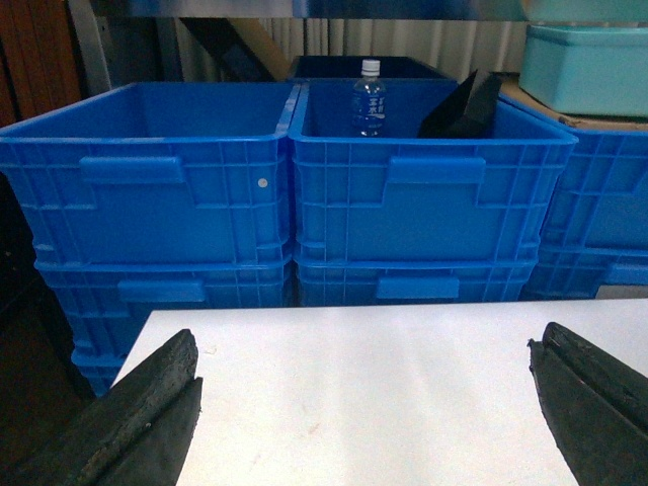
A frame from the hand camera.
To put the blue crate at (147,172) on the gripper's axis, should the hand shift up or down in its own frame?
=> down
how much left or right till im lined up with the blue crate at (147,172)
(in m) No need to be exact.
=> 0.20 meters left
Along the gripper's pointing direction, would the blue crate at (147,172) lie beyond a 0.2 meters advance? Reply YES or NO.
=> YES
